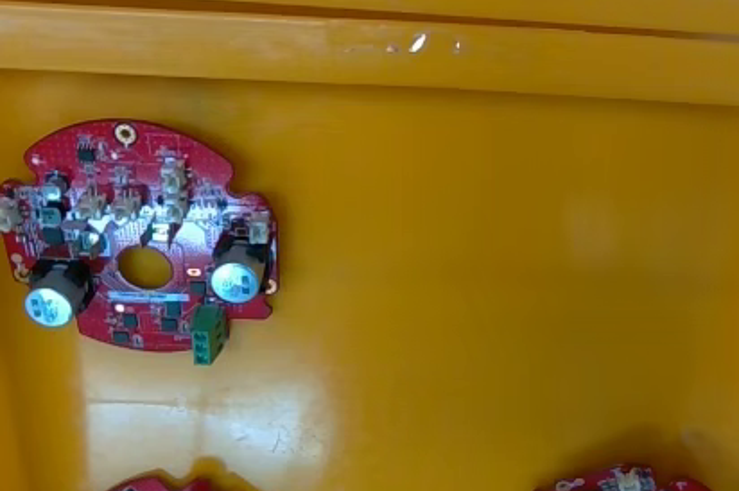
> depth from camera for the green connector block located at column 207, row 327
About 24.1 cm
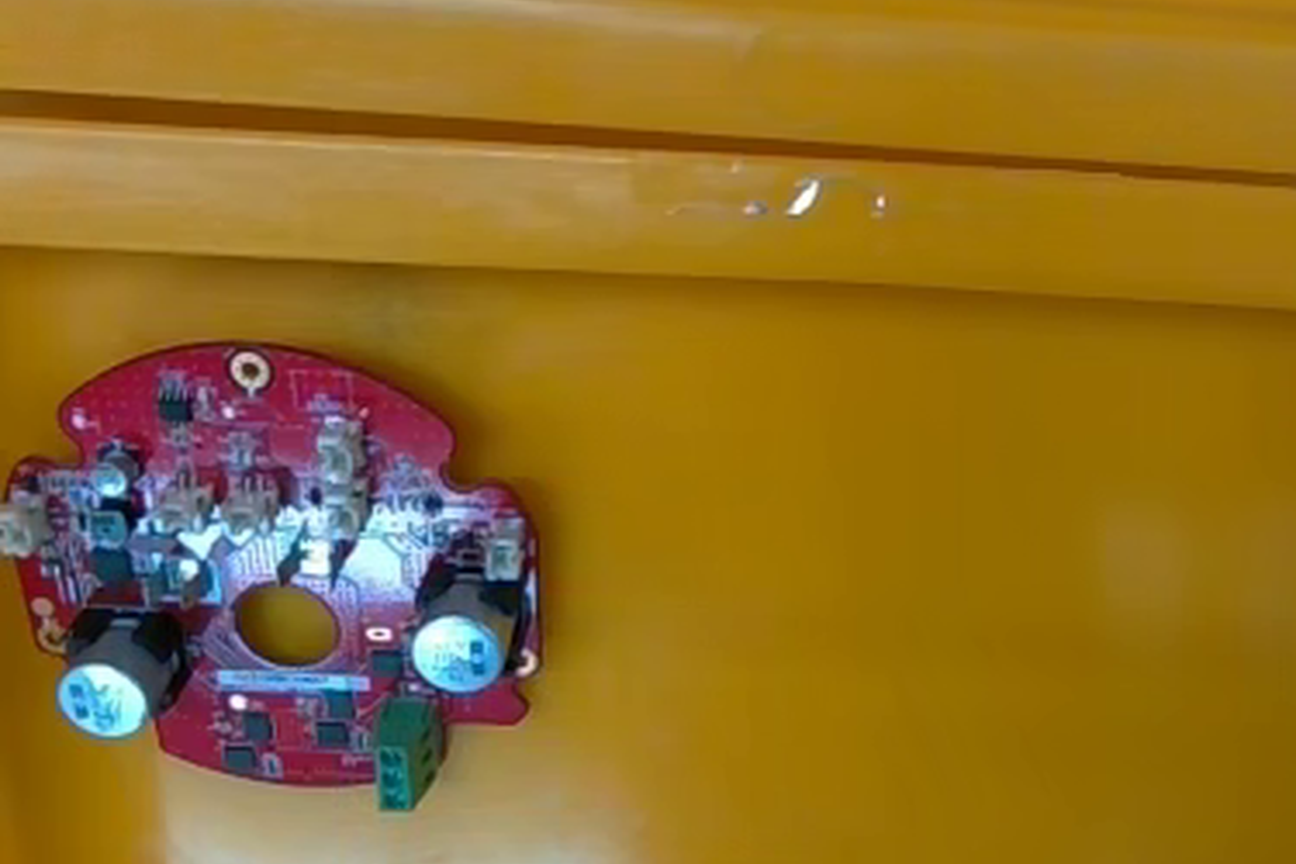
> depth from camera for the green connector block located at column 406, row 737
About 24.4 cm
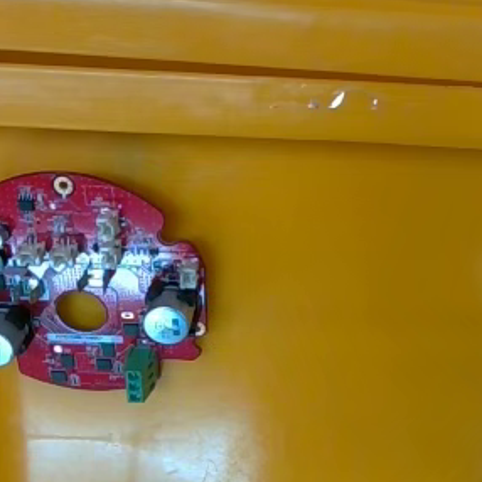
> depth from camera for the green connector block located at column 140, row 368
About 24.1 cm
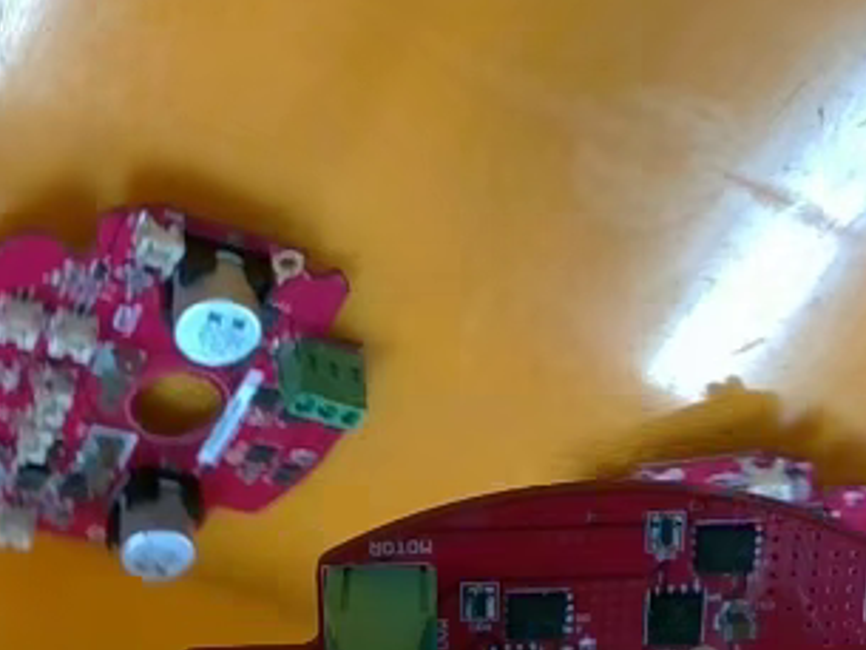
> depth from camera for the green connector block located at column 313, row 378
About 22.0 cm
